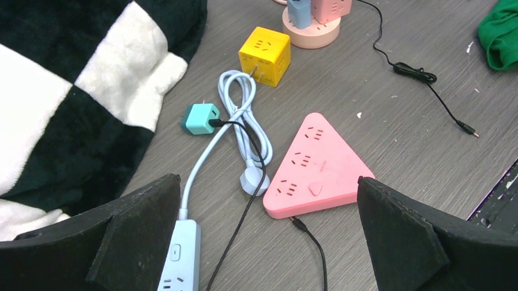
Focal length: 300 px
> From the viewpoint of someone looking back toward the camera, is the light blue power strip at (179, 268) on their left or right?
right
> Cropping steadily from the right border, which object starts losing pixels first: the light blue power strip at (179, 268) or the yellow cube socket?
the yellow cube socket
> Measuring horizontal pixel position from the image's left edge, is the pink triangular power strip at (318, 163) farther from that edge than the teal adapter?
yes
> Would choosing the teal adapter be an error if the request was for whichever of the teal adapter and the pink triangular power strip at (318, 163) is further left in the image?
no
